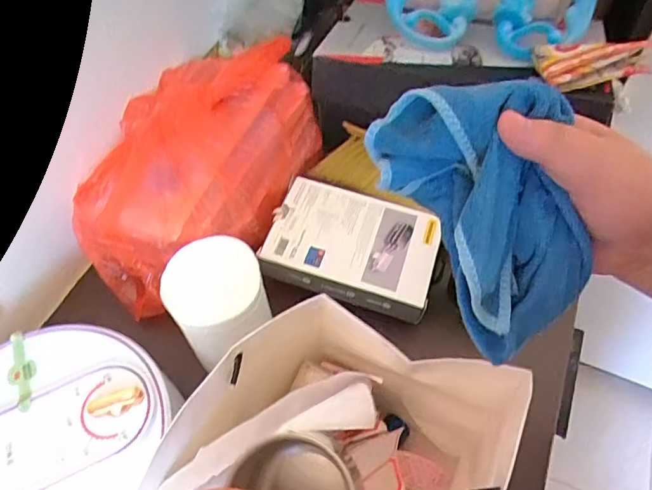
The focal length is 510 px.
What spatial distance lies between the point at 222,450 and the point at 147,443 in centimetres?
10.6

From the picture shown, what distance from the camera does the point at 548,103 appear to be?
0.229m

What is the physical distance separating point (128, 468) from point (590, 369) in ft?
3.642

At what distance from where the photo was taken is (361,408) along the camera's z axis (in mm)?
314

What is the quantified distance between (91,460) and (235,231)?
0.230 metres

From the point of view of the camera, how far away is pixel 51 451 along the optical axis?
37.1 centimetres

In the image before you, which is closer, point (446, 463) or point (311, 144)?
point (446, 463)

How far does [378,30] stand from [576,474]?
3.612 feet

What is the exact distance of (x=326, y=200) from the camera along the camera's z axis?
53.7 cm

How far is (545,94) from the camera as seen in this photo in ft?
0.755

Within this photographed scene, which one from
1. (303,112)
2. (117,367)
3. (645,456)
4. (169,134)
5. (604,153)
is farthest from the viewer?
(645,456)

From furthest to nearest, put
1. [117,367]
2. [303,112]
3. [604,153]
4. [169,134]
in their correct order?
[303,112]
[169,134]
[117,367]
[604,153]

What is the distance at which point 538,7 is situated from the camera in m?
0.601

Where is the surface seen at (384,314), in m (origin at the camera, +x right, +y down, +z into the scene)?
(0.059, 0.070, 0.513)

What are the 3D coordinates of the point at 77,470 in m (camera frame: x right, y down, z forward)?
(-0.179, 0.162, 0.365)

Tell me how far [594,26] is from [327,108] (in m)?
0.333

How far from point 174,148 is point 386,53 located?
256 mm

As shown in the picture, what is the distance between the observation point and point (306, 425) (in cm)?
29.1

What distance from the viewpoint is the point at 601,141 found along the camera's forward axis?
0.230 metres

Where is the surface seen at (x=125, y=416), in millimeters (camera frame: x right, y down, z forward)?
(-151, 129, 382)

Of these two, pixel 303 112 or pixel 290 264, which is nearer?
pixel 290 264

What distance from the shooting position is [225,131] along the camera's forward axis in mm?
498
